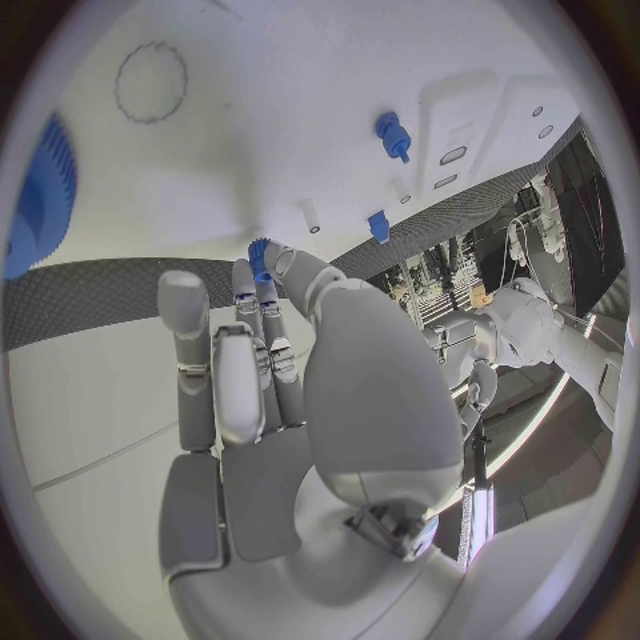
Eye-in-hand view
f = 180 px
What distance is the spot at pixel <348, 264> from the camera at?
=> 33.6 cm
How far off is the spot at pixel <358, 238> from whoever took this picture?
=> 22.2 cm
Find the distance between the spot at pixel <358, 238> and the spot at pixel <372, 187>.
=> 9.6 cm
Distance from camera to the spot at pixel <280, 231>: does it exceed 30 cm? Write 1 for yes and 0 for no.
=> 0
